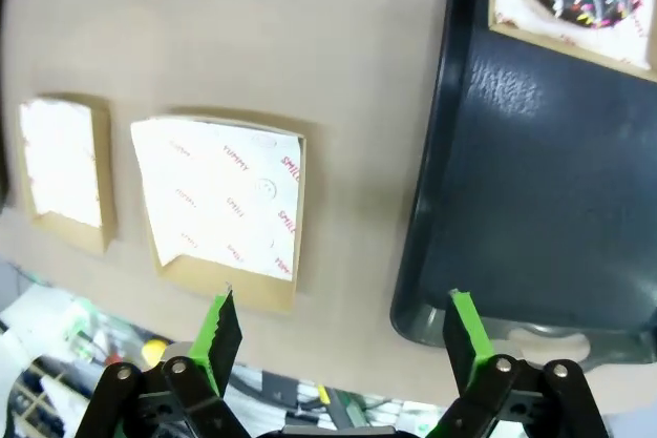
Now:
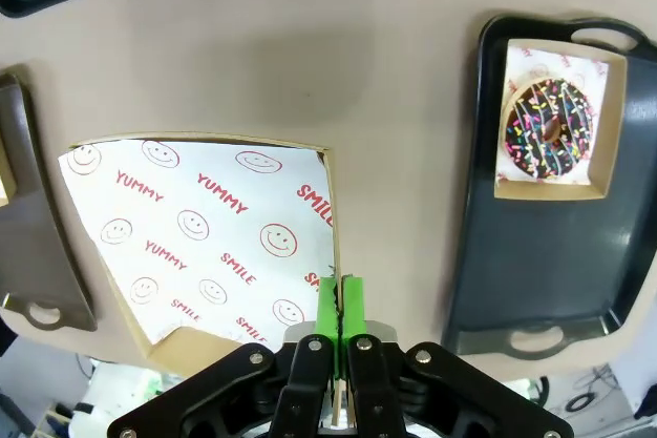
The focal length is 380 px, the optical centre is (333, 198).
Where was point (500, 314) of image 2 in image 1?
[495, 291]
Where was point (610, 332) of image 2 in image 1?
out of view
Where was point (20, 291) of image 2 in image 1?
out of view
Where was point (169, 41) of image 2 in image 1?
out of view
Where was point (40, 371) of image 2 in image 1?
hidden
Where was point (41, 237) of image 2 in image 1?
out of view
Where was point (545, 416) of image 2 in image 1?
on the gripper
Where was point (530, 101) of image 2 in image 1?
out of view
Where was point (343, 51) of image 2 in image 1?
out of view
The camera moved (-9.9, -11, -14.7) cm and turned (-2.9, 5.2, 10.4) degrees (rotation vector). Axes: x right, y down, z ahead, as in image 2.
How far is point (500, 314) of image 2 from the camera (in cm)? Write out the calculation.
In image 1: (495, 291)
Lens distortion: too large to triangulate
Depth ≈ 43.3 cm
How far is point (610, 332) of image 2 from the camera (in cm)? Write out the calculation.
In image 1: out of view, so can't triangulate
Depth ≈ 42.0 cm
